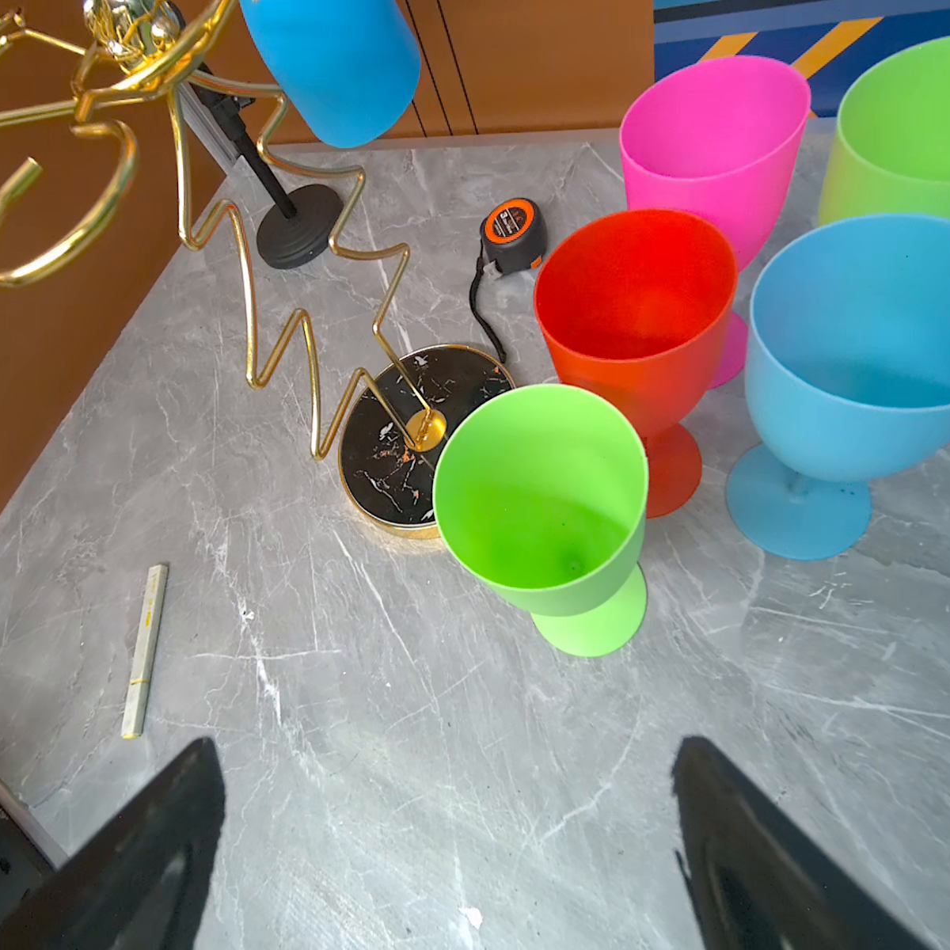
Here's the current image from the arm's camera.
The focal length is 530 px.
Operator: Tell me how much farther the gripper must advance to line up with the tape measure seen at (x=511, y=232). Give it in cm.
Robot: Approx. 43.2 cm.
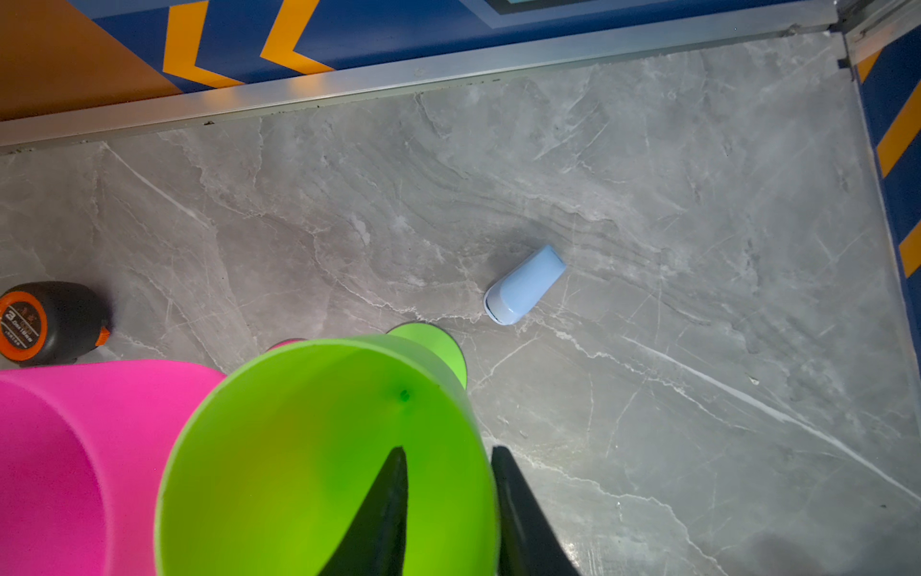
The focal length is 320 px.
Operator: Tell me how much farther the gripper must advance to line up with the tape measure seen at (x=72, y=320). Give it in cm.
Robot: Approx. 12.7 cm.
